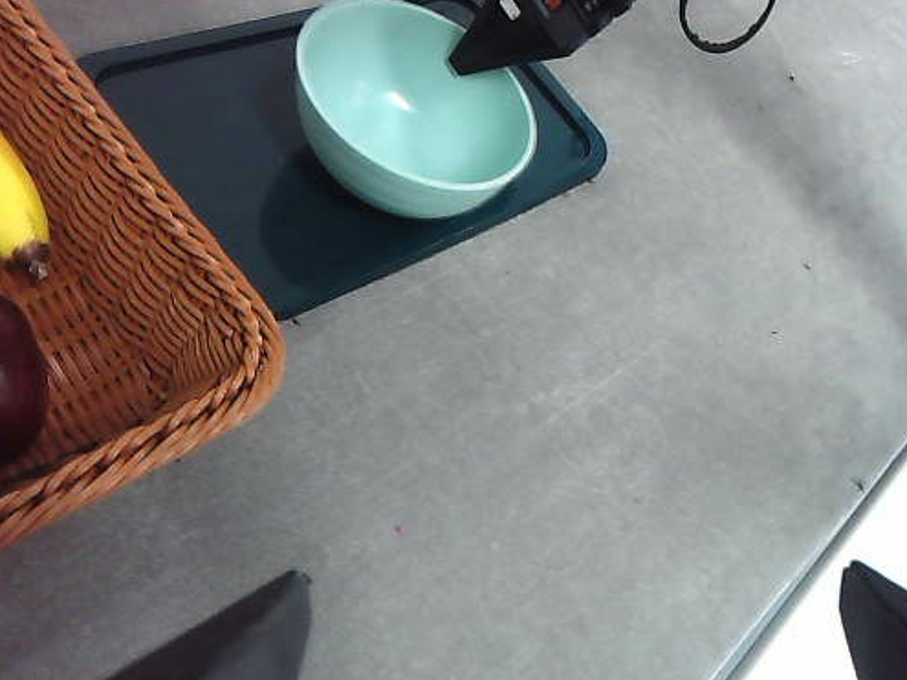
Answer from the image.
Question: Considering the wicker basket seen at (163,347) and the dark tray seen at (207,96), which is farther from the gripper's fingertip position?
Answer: The dark tray

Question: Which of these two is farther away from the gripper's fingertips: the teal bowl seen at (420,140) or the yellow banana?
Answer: The teal bowl

